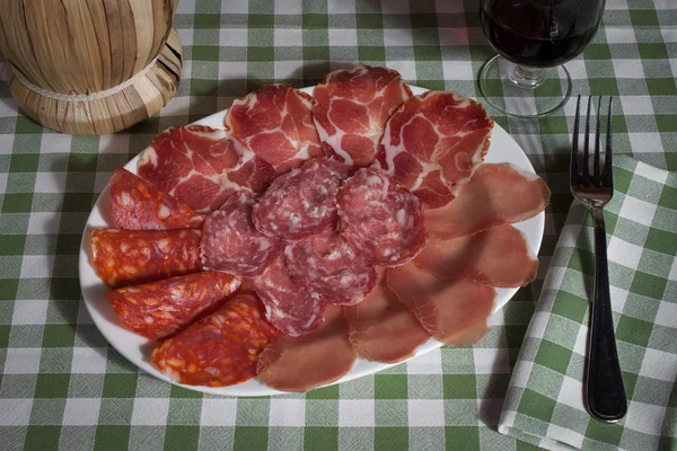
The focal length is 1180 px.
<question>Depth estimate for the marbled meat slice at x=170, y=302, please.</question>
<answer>About 67.8 cm</answer>
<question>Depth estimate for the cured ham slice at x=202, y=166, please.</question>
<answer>About 74.2 cm</answer>
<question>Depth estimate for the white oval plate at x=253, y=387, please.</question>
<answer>About 66.7 cm</answer>
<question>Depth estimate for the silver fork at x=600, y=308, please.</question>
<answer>About 70.3 cm</answer>
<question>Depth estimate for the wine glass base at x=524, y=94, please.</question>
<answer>About 83.6 cm</answer>
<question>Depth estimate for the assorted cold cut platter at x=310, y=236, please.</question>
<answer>About 70.4 cm</answer>
